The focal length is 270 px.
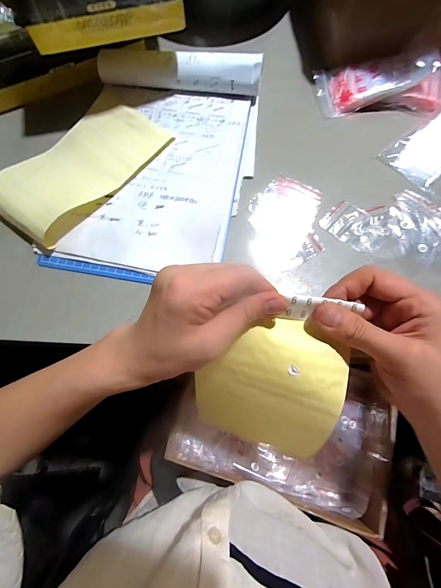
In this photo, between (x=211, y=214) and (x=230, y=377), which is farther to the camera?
(x=211, y=214)

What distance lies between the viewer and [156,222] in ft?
1.049

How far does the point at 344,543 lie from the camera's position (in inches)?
11.37

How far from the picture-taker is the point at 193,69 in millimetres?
357

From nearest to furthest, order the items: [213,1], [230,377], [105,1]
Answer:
[230,377] → [105,1] → [213,1]

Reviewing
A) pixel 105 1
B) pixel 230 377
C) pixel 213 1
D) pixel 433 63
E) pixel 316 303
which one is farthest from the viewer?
pixel 213 1

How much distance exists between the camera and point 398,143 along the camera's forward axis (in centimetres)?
35.8

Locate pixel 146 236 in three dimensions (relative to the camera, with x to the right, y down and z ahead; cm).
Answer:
(-8.8, -6.6, 31.3)

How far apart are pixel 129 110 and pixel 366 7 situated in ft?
1.033

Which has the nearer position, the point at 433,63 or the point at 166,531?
the point at 166,531

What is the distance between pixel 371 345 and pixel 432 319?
0.135ft

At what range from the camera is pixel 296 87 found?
397 millimetres

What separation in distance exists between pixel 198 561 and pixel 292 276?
0.860 ft

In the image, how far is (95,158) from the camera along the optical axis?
0.341 meters

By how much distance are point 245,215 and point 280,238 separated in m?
0.050

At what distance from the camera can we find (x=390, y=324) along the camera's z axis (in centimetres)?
21.0

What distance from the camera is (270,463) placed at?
34.8cm

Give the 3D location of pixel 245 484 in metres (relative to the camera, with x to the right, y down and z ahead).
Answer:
(0.025, 0.197, 0.273)

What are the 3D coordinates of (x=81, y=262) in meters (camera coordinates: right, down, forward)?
(-0.160, -0.036, 0.303)

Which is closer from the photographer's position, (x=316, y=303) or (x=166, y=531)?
(x=316, y=303)

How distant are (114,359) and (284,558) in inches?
8.30

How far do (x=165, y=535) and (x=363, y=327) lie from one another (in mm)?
247

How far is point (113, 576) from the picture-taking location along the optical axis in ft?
0.612
